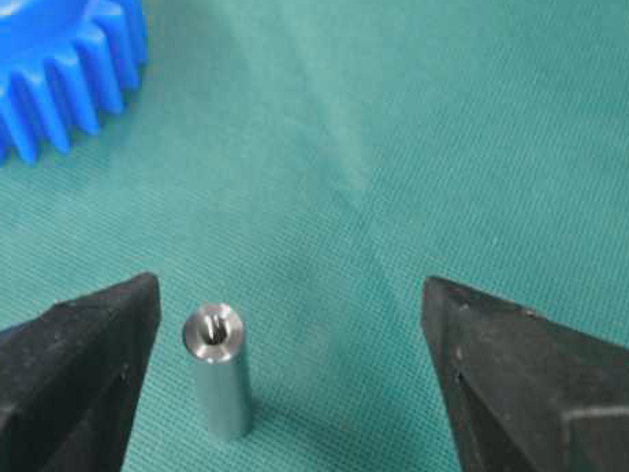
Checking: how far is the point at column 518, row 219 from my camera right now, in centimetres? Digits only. 23.7
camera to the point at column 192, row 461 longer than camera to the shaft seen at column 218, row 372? yes
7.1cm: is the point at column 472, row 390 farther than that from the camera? yes
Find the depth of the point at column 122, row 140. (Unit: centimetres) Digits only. 24.7
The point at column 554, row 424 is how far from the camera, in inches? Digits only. 4.0
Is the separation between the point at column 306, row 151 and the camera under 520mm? yes
